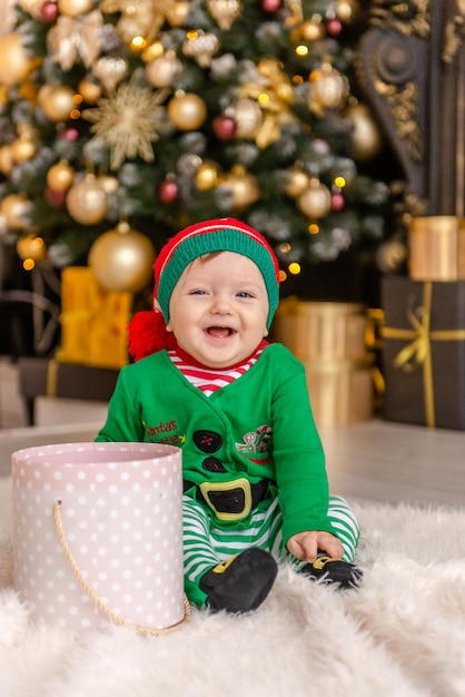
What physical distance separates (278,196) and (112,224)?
0.58 m

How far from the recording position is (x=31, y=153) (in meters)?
3.00

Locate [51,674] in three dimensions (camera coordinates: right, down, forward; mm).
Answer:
(-165, 298, 838)

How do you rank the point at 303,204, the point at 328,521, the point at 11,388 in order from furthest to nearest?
1. the point at 11,388
2. the point at 303,204
3. the point at 328,521

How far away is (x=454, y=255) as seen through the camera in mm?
2736

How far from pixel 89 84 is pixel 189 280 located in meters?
1.81

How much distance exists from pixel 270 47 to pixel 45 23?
2.61 ft

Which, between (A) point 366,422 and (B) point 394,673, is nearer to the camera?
(B) point 394,673

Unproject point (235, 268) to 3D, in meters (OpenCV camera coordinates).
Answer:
(0.00, -0.10, 1.17)

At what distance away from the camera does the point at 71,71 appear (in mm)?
2895

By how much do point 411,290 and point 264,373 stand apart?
5.47 feet

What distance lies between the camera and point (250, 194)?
2625 mm

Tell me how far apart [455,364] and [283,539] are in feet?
5.58

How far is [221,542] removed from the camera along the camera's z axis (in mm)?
1162

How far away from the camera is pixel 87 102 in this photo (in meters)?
2.97

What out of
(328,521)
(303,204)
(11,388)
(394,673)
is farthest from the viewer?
(11,388)

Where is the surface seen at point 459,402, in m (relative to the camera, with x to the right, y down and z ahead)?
(0.67, 0.16, 2.68)

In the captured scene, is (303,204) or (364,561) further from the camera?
(303,204)

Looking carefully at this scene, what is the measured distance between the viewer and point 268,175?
2648 millimetres

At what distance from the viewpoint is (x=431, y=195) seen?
2809 millimetres

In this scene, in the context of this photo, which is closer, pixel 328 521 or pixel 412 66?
pixel 328 521

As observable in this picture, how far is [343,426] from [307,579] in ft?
5.90

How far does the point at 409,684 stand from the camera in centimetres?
80
